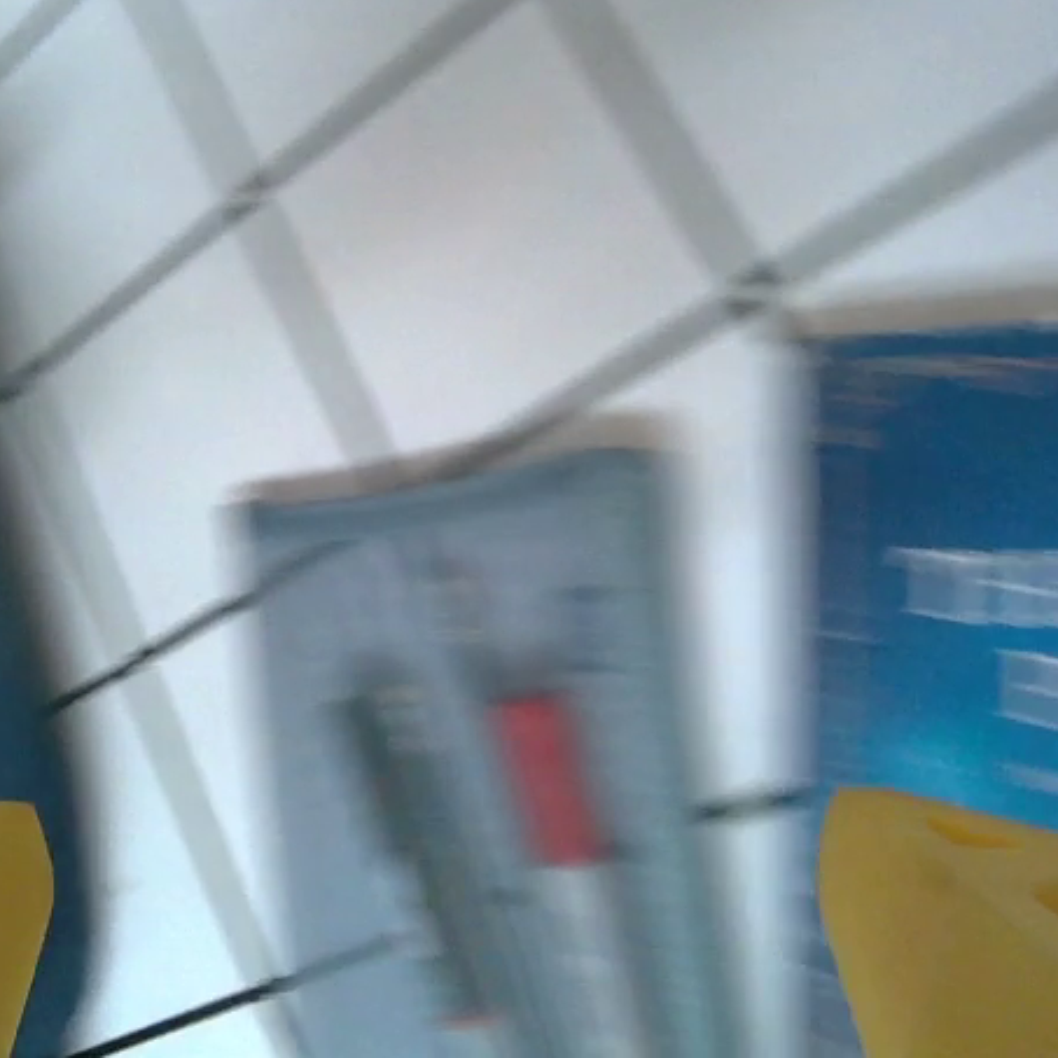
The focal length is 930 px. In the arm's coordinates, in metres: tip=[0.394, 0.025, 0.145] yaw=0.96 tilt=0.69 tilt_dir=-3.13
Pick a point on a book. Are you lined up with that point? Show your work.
Book: pixel (982, 451)
Where the gripper would land, going straight down: (677, 694)
Offset right in the picture ≈ 0.063 m
Offset up in the picture ≈ 0.051 m
Picture right, in the arm's axes = (cos(yaw), sin(yaw)) = (cos(0.96), sin(0.96)) = (0.574, 0.819)
Picture up, in the arm's axes = (-sin(yaw), cos(yaw)) = (-0.819, 0.574)
Move = offset right × picture right + offset up × picture up = 0.063 × (0.574, 0.819) + 0.051 × (-0.819, 0.574) = (-0.006, 0.081) m
Goal = tip + move = (0.394, 0.025) + (-0.006, 0.081) = (0.388, 0.106) m
Length of the move = √((-0.006)² + 0.081²) = 0.081 m
Lined up (within 0.02 m)? 0.081 ≥ 0.02, so no
